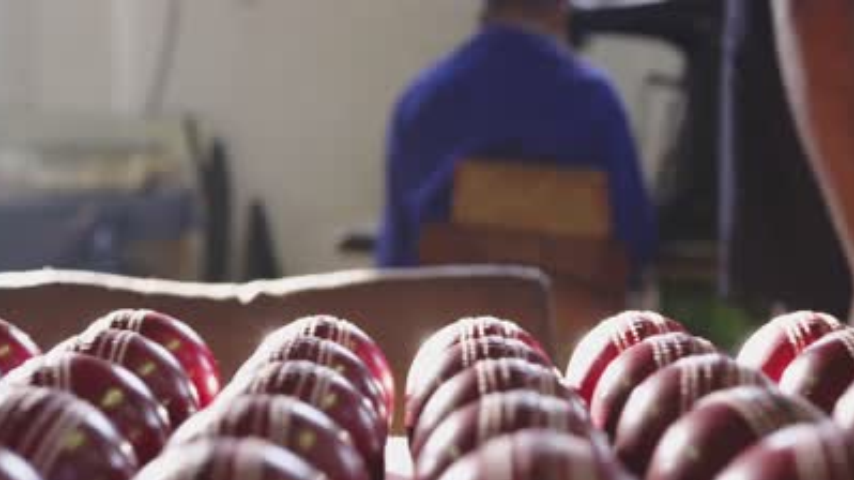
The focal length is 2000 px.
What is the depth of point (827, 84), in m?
1.11
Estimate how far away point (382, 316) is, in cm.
110.8
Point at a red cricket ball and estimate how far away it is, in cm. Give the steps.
Location: (292, 438)
Endpoints: (215, 406), (369, 478)
Apparent span = sqrt((369 - 215)^2 + (478 - 406)^2) = 170 px
Actual span ≈ 6.8 cm
Depth = focal length * actual span / apparent span = 2000 * 6.8 / 170 = 80.0 cm
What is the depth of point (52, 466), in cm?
78.7
